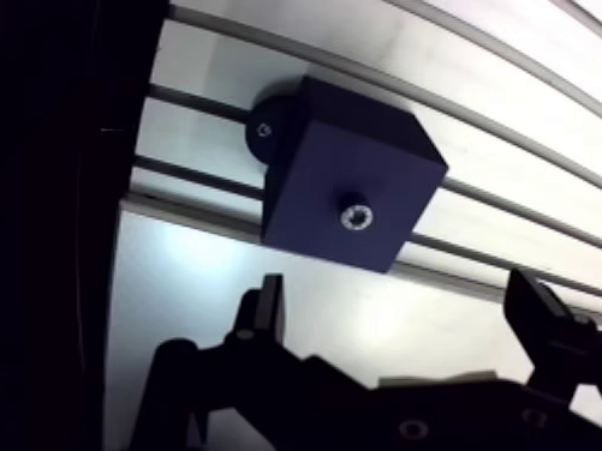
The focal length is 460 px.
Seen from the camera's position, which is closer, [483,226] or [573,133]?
[573,133]

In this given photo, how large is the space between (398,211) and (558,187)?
0.167 metres

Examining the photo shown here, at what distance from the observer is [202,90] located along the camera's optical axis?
0.260m

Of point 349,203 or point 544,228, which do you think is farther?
point 544,228

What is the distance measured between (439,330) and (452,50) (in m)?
0.241

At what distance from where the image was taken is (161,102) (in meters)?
0.264

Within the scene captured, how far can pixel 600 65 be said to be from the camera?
25.5 cm

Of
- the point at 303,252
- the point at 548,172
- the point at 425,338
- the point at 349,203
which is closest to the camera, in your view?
the point at 349,203

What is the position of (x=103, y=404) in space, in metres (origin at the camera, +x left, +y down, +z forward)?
(0.209, 0.188, 0.428)

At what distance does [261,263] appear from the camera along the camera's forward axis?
32.7 centimetres

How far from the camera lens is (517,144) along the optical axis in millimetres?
296

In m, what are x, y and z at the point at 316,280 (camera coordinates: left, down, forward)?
(-0.012, 0.041, 0.343)

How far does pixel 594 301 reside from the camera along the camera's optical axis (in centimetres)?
39.7

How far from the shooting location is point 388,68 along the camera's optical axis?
0.259 meters

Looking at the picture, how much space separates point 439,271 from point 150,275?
22.3cm

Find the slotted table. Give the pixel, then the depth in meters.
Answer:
(553, 156), 0.304 meters

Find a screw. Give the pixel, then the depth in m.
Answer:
[263,130], 0.268 m

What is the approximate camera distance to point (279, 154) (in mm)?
254

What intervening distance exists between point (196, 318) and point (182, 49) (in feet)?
0.680

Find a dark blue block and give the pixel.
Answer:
[344, 180]
